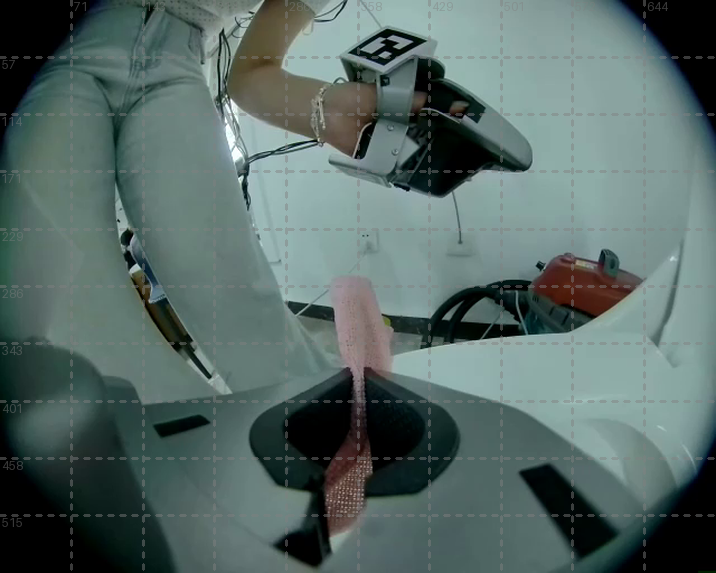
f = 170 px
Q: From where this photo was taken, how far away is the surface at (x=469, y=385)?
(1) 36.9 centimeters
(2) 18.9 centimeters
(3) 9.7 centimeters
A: 3
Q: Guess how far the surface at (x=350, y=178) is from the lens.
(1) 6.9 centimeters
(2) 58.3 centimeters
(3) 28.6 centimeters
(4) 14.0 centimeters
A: 2
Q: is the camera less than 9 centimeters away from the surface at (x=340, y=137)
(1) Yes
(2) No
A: 2
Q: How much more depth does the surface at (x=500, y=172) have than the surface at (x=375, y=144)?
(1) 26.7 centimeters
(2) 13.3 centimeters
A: 1
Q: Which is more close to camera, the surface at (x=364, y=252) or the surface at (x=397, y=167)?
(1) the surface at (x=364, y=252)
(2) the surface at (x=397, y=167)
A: 2
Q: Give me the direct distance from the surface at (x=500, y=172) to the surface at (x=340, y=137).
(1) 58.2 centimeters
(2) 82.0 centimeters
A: 1
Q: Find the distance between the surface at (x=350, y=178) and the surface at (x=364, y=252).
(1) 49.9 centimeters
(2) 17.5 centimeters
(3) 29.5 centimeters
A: 3
